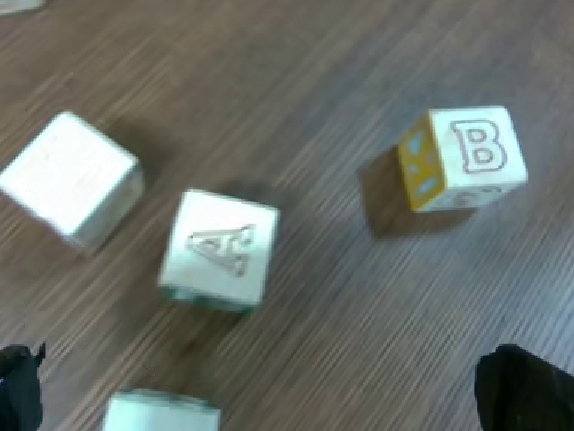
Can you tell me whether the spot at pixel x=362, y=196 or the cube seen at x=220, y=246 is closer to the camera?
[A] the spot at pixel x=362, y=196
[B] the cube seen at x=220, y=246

B

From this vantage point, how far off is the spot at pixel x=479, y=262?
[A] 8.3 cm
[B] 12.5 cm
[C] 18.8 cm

C

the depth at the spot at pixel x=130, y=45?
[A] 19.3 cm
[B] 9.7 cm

A

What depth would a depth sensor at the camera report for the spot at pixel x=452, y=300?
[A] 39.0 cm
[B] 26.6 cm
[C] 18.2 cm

C

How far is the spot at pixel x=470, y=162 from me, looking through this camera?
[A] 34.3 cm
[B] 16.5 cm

B

